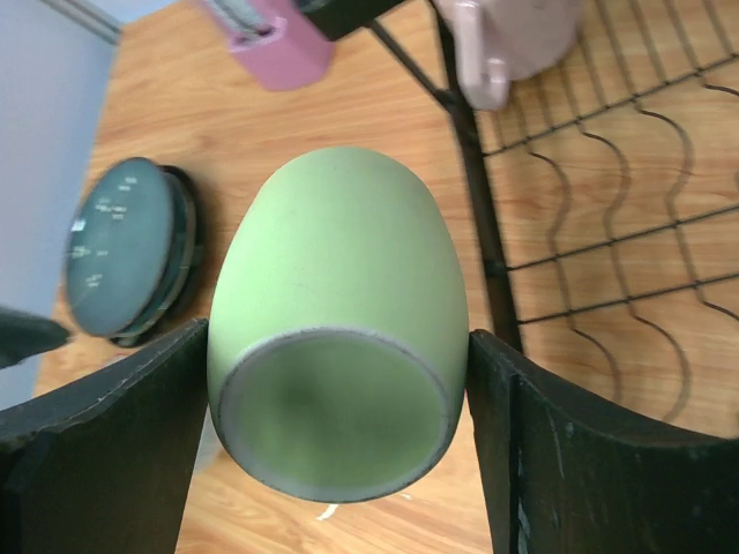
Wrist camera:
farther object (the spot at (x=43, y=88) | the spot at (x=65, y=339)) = The spot at (x=43, y=88)
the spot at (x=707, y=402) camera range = 286 mm
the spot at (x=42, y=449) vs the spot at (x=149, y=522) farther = The spot at (x=149, y=522)
